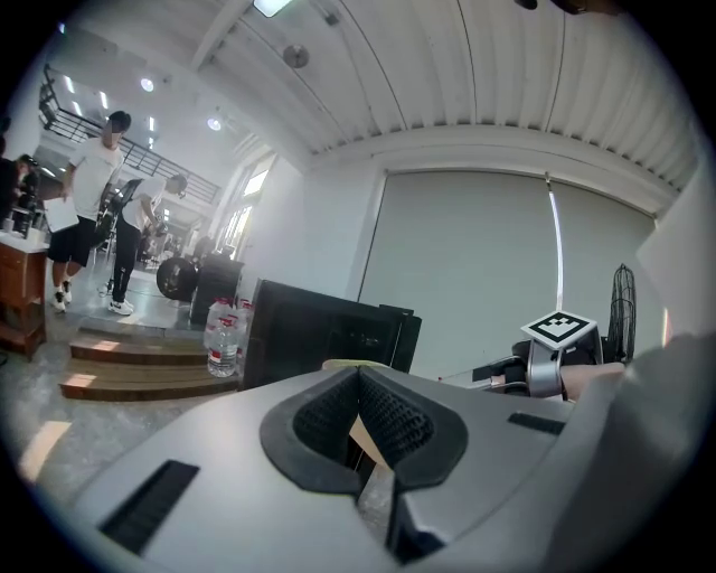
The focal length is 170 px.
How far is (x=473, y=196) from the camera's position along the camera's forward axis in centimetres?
149.0

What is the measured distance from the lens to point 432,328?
56.69 inches

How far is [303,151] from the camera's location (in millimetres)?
2211

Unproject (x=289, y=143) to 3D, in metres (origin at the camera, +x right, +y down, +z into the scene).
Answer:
(-1.039, -2.093, 1.964)

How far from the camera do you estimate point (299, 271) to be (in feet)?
6.616

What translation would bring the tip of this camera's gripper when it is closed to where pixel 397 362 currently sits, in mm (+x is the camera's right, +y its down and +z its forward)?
(106, 177, 363)

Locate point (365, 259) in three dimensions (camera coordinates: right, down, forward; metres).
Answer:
(0.065, -0.291, 1.874)

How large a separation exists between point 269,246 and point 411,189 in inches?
87.50

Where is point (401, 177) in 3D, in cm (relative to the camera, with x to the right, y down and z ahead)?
(54.2, -140.7, 195.6)

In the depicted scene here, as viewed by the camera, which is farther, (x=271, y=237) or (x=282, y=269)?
(x=271, y=237)

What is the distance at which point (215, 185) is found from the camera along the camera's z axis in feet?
10.746

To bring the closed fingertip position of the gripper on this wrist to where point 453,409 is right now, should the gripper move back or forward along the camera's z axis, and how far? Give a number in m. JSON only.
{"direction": "back", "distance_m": 0.054}

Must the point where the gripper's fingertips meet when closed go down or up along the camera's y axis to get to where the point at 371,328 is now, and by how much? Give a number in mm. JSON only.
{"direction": "down", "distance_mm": 86}

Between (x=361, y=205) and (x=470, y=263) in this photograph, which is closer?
(x=470, y=263)

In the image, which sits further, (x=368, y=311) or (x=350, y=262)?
(x=350, y=262)

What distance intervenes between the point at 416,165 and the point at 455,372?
2.323m

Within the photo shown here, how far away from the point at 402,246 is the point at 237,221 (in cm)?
391.7

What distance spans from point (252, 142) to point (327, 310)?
17.836 ft

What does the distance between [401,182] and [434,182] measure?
1.393ft

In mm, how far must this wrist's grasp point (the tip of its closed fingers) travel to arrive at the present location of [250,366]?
325

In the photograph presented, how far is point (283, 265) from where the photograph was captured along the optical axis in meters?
2.187

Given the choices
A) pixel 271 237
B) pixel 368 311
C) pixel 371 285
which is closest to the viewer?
pixel 368 311

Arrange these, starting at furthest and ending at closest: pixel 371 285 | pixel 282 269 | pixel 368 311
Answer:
pixel 282 269 > pixel 371 285 > pixel 368 311

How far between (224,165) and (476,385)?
5979mm

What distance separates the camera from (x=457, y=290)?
140.9cm

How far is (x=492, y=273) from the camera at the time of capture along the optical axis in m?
1.284

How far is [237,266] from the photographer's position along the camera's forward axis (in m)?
2.140
